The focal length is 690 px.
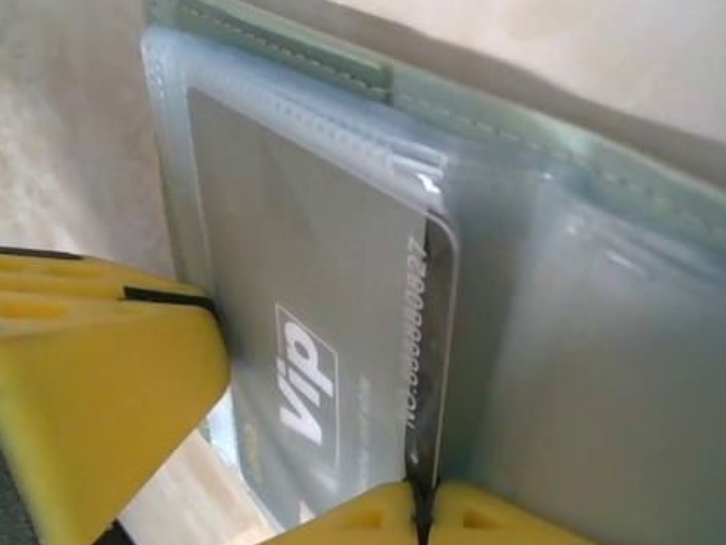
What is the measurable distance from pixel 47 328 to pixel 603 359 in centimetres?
7.3

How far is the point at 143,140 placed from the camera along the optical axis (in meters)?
0.15

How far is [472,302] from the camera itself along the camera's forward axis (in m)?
0.08

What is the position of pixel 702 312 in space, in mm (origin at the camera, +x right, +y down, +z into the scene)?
(31, 4, 61)

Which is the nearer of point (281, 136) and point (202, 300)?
point (281, 136)

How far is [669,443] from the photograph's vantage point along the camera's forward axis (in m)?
0.07

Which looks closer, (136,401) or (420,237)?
(420,237)

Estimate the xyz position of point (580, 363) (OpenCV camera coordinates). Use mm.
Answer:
(24, 10, 73)

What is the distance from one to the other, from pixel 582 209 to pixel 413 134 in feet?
0.07

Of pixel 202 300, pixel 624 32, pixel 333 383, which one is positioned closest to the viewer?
pixel 624 32

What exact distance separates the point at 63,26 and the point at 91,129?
0.94 inches

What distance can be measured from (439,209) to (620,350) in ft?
0.08

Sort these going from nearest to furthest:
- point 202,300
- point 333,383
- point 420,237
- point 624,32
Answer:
point 624,32 < point 420,237 < point 333,383 < point 202,300

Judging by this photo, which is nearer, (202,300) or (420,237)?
(420,237)

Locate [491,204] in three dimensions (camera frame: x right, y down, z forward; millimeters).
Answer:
(14, -7, 74)

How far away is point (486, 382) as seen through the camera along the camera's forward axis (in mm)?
85

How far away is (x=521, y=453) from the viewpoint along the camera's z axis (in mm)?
84

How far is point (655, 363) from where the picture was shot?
2.59 inches

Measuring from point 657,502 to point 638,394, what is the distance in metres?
0.01

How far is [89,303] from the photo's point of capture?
11.2cm

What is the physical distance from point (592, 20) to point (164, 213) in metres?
0.11

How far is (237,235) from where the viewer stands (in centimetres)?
11.6

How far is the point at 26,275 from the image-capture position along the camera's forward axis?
4.93 inches
